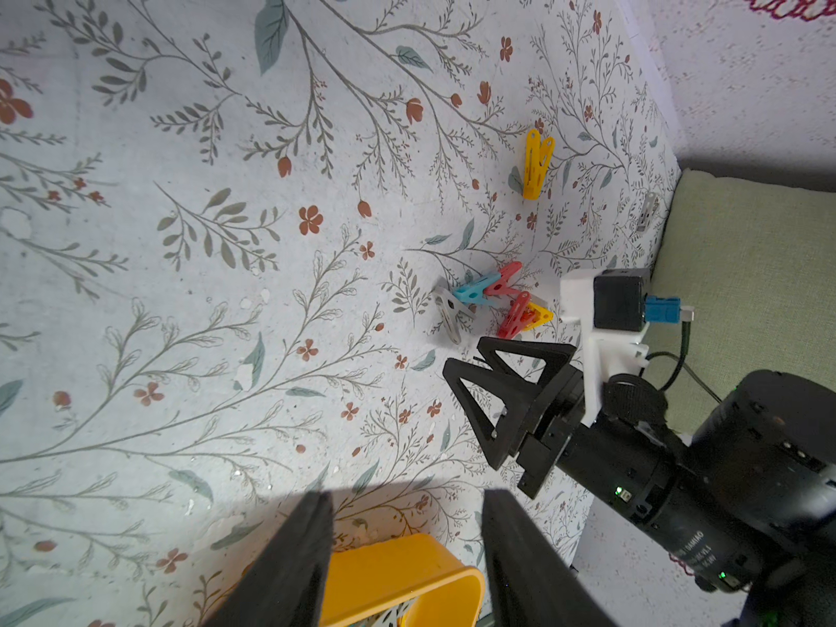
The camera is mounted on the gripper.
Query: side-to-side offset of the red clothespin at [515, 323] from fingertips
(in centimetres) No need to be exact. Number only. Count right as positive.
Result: 10
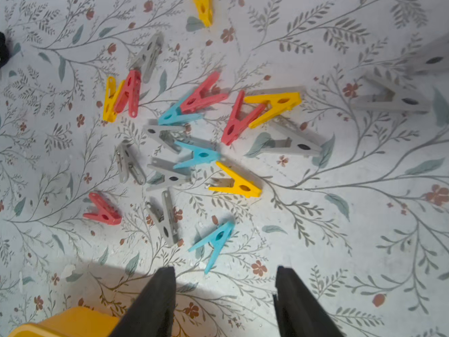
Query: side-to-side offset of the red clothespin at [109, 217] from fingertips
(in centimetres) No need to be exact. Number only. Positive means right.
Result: -14
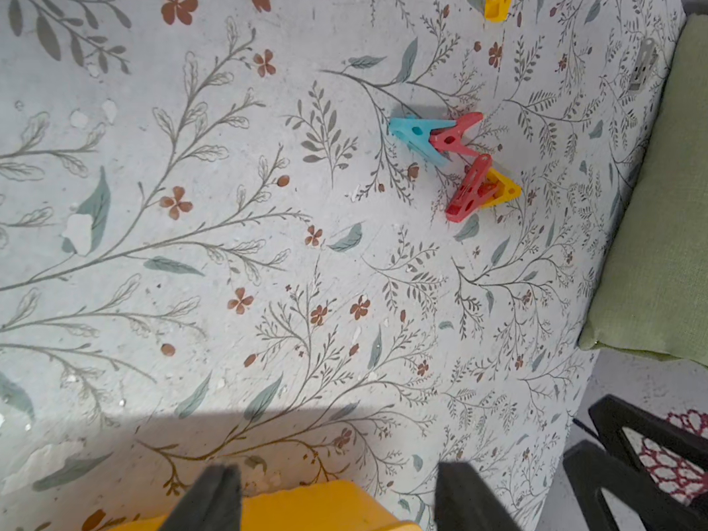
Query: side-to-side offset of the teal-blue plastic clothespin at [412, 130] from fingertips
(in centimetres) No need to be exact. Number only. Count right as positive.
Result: 4
